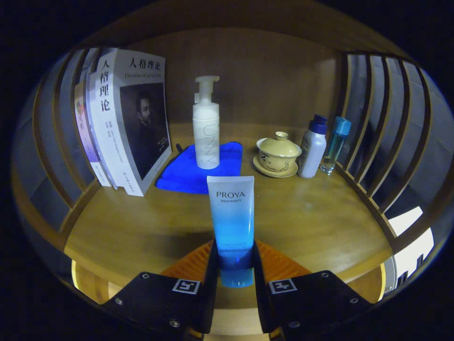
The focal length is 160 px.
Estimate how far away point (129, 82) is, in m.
0.13
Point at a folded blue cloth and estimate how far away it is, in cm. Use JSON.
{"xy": [192, 175], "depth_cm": 24.3}
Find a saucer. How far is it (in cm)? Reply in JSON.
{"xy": [276, 174], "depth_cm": 27.0}
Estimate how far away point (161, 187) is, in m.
0.24
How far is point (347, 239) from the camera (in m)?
0.16
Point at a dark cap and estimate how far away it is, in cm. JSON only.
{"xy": [318, 127], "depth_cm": 22.4}
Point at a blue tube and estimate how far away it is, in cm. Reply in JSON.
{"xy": [231, 213], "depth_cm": 11.0}
